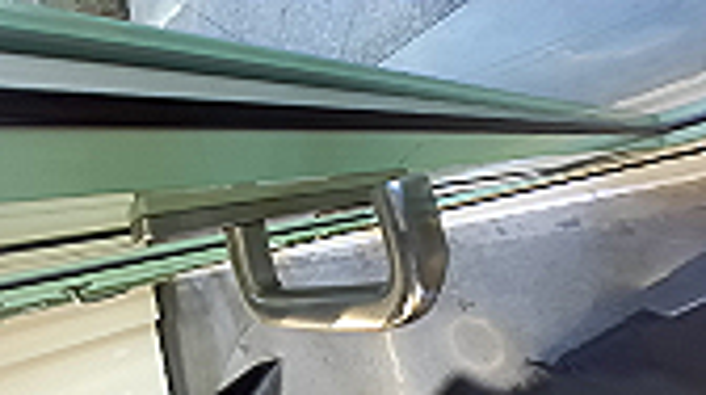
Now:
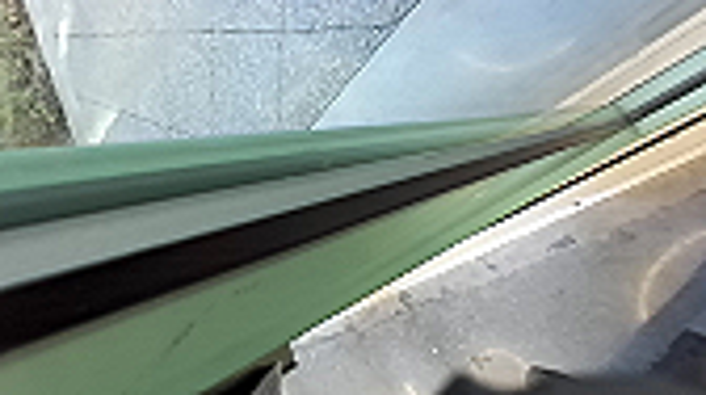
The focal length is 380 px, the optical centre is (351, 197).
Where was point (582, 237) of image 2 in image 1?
[587, 222]
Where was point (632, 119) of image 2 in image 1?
[661, 131]
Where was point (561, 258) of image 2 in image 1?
[563, 236]
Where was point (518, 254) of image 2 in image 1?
[528, 224]
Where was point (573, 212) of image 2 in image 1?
[588, 199]
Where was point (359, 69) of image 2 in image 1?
[434, 22]
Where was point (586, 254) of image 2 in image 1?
[586, 237]
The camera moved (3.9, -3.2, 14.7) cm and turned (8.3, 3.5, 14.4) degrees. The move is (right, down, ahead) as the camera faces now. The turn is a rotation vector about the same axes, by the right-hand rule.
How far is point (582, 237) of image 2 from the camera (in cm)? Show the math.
Same point in image 1: (587, 222)
Lens distortion: small
With the camera's turn undone = (587, 222) rotated by (-8.3, -3.5, -14.4) degrees = (564, 220)
Disparity in x = 564 - 582 = -18 px
Pixels from centre = 564 - 351 = 213 px
Depth = (focal length * move right - pixels from centre * move ahead) / disparity = (380 * 3.9 - 213 * 14.7) / (-18) = (1482 - 3131.1) / (-18) = -1649.1 / (-18) = 91.6 cm
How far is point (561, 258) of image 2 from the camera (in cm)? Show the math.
Same point in image 1: (563, 236)
Lens distortion: small
With the camera's turn undone = (563, 236) rotated by (-8.3, -3.5, -14.4) degrees = (546, 239)
Disparity in y = 239 - 258 = -19 px
Pixels from centre = 239 - 197 = 42 px
Depth = (focal length * move down - pixels from centre * move ahead) / disparity = (380 * (-3.2) - 42 * 14.7) / (-19) = (-1216 - 617.4) / (-19) = -1833.4 / (-19) = 96.5 cm
